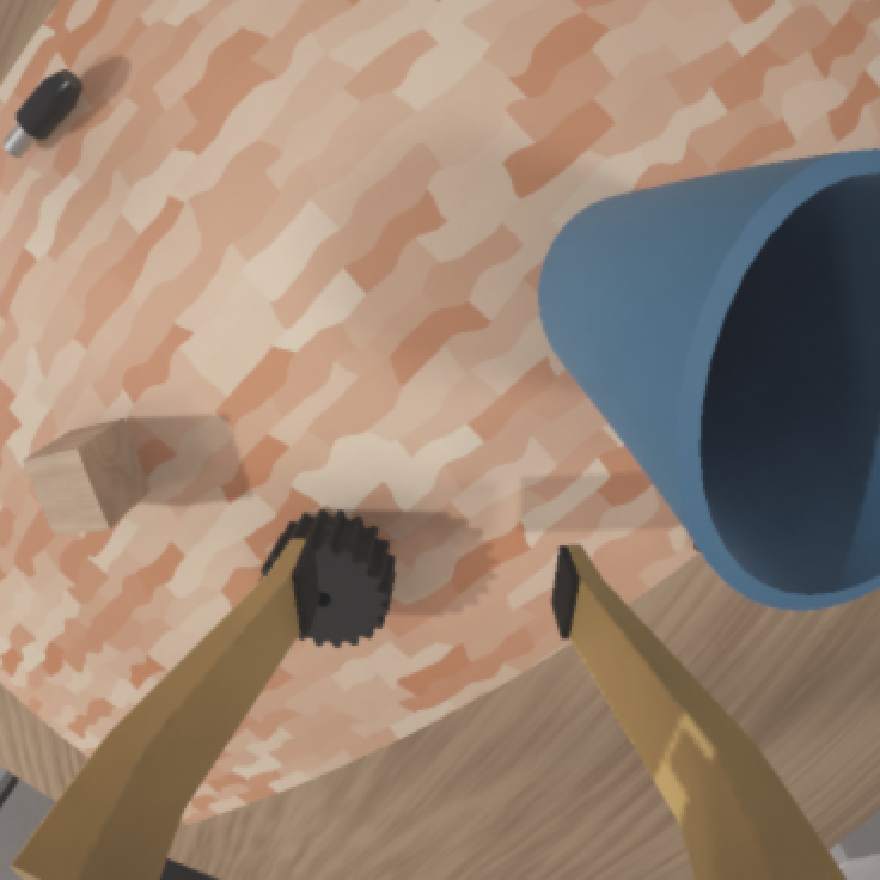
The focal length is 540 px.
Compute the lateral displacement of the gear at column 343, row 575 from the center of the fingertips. 3.1 centimetres to the left
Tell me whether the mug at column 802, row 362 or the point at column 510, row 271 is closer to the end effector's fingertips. the point at column 510, row 271
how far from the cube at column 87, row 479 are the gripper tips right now ~12.0 centimetres
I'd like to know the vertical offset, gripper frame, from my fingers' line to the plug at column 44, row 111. 14.8 centimetres up
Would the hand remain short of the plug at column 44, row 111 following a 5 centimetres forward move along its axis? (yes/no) no
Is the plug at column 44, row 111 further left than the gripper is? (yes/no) yes
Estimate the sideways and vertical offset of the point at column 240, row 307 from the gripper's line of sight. 6.4 centimetres to the left, 7.1 centimetres up
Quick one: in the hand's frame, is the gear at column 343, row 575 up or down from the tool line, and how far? 1.4 centimetres down
